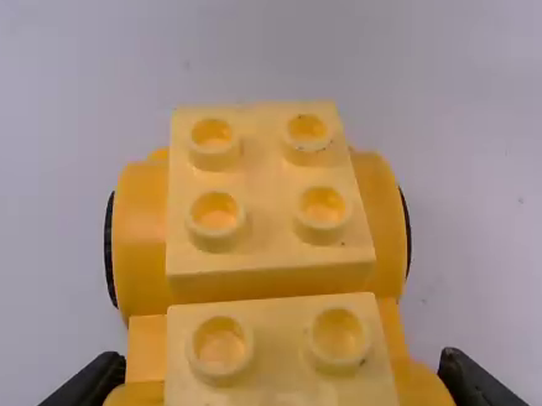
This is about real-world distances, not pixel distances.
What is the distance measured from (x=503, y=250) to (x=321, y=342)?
7.9 cm

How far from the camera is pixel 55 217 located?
0.13m

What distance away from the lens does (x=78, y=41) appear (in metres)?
0.17

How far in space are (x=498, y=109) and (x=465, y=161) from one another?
27 millimetres

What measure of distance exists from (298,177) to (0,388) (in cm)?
7.8

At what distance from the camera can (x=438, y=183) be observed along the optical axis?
0.14 metres

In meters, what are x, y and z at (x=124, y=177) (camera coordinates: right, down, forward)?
(-0.028, -0.005, 0.092)

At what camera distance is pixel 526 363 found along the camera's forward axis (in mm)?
109

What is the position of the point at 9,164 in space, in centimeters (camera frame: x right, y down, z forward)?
(-7.3, -1.1, 13.5)

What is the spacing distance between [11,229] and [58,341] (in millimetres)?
34

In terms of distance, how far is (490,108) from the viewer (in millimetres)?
155

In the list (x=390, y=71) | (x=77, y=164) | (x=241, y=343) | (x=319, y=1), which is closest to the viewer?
(x=241, y=343)

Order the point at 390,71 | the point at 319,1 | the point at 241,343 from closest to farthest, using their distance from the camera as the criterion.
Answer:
the point at 241,343, the point at 390,71, the point at 319,1

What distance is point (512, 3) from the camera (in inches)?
7.43

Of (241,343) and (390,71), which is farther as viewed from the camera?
(390,71)

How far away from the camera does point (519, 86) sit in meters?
0.16

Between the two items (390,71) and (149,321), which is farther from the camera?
(390,71)

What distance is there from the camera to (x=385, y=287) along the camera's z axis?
87 millimetres

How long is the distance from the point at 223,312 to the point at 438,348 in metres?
0.06

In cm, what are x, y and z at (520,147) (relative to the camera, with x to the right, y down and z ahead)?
(7.6, -1.7, 14.6)

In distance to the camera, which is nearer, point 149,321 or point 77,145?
point 149,321

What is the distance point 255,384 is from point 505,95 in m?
0.14

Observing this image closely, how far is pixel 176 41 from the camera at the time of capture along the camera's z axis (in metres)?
0.17
